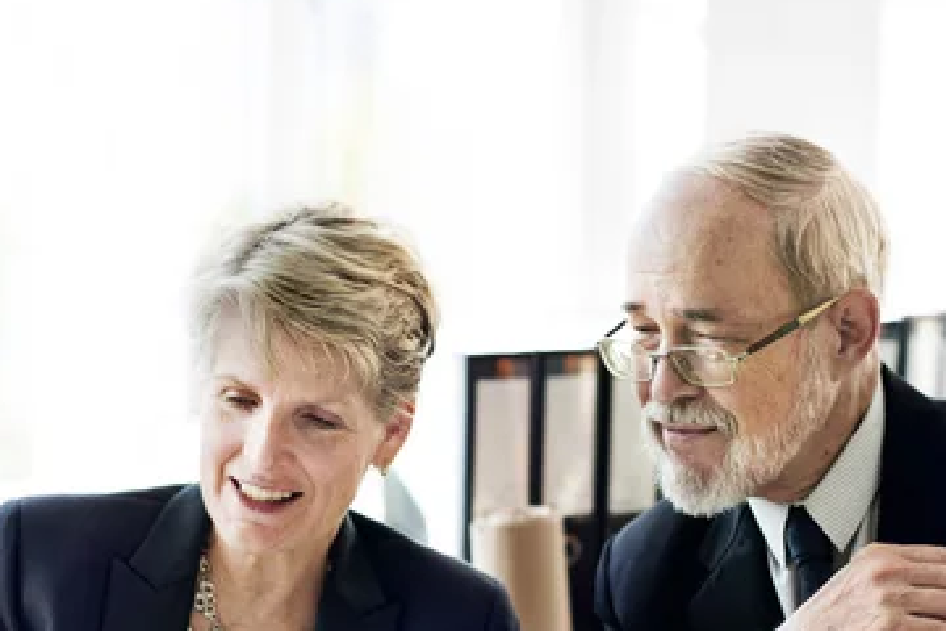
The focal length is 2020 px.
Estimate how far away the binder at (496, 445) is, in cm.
261.1
